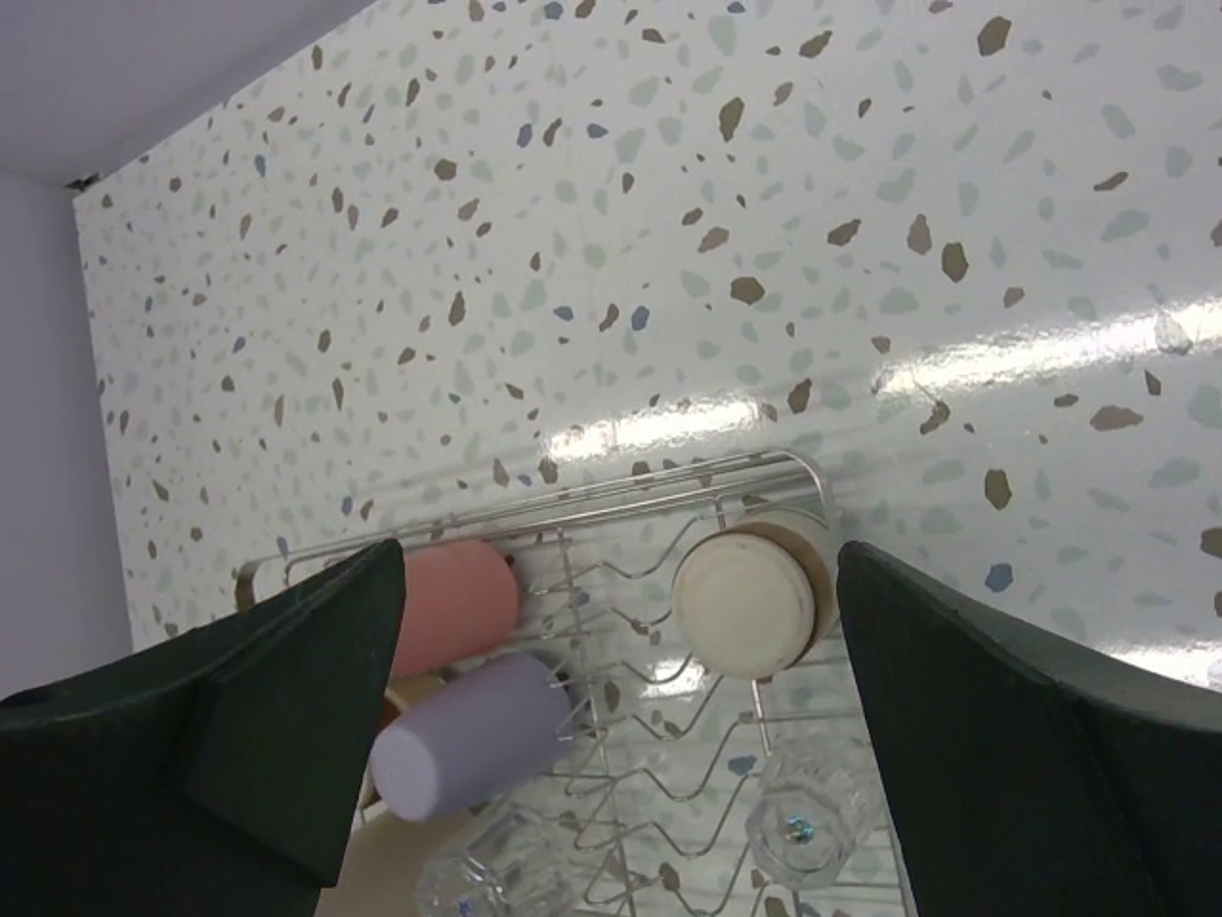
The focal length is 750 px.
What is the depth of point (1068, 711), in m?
0.07
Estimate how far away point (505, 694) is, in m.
0.44
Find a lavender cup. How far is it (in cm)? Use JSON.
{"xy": [468, 736], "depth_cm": 40.8}
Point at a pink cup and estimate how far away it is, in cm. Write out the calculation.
Location: (451, 602)
Endpoints: (453, 661), (467, 541)
Apparent size = sqrt((467 - 453)^2 + (661 - 541)^2) = 121 px
Real size: about 7.7 cm
Depth = focal length * real size / apparent size = 750 * 7.7 / 121 = 47.7 cm
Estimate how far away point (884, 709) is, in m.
0.12
